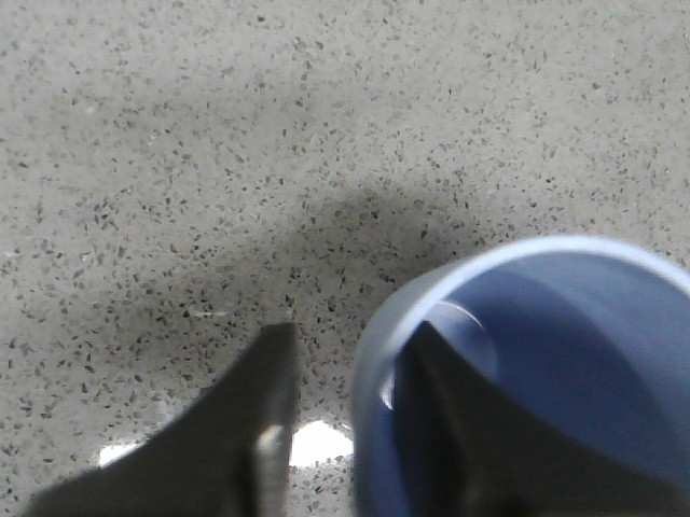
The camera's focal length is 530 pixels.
Question: How far from the camera would you say the surface at [259, 363] is? Roughly is fine. Write numbers in words.
Answer: ten centimetres

Question: From the camera's point of view, how much farther is the surface at [297, 152] than the surface at [646, 338]? Roughly is fine. Write numbers in words.
Answer: six centimetres

Question: Let me check the distance from the surface at [187, 377] to the surface at [646, 338]. Roughly is fine. Write numbers in words.
Answer: fourteen centimetres

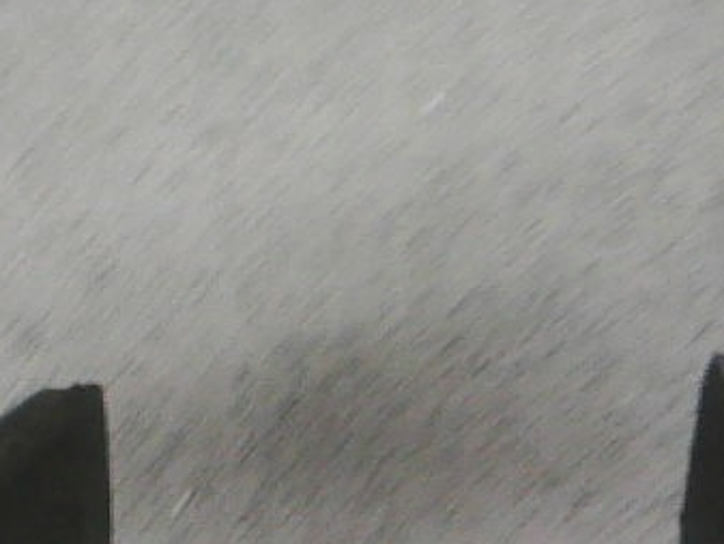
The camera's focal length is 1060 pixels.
Question: How far from the camera would you say the surface at [267, 441] is? Roughly is fine. Write numbers in words.
Answer: thirty-three centimetres

Question: Let me check the distance from the surface at [267, 441] to the surface at [121, 461]. Roughly is fine. Write numbers in words.
Answer: four centimetres

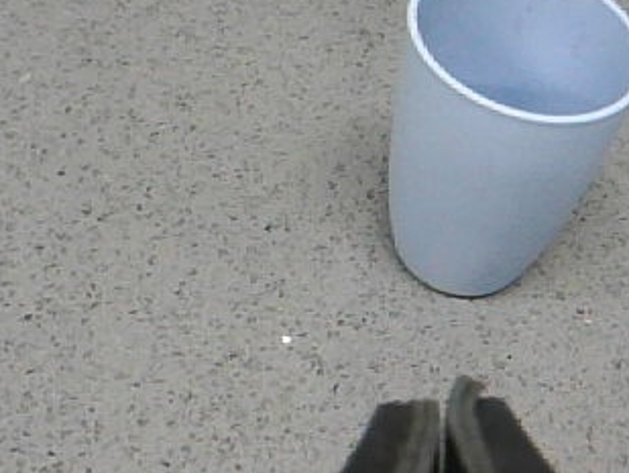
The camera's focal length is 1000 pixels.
Question: How far from the camera would you say the surface at [454, 54] is? Roughly is fine. Write numbers in words.
Answer: thirty-five centimetres

Question: Let me check the distance from the surface at [88, 15] to the surface at [454, 54]. Roughly is fine. Write numbers in words.
Answer: eighteen centimetres

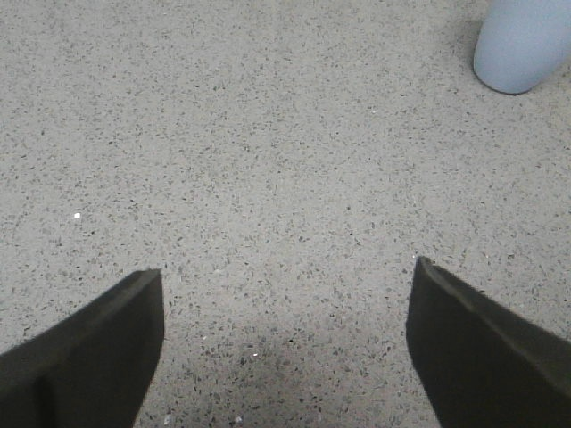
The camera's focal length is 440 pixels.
Question: How far from the camera would you say the surface at [427, 225] is? Roughly is fine. Write numbers in words.
Answer: thirty centimetres

Question: Let me check the distance from the surface at [492, 55] to the surface at [1, 127]. Roughly is fine. Write numbers in words.
Answer: thirty-six centimetres

